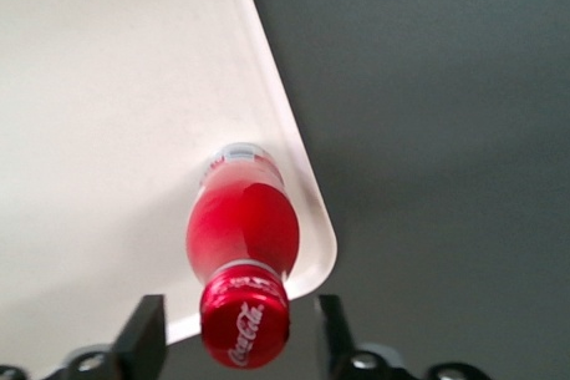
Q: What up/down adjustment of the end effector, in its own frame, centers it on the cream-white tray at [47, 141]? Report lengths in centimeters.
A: Up: 4.1 centimeters.
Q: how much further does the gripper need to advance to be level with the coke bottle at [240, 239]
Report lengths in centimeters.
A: 2.9 centimeters.
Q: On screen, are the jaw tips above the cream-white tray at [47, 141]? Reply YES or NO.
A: NO.
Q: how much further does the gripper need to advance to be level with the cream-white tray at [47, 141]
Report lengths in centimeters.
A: 15.9 centimeters.
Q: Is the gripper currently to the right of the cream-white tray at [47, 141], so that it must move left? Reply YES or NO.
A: YES.
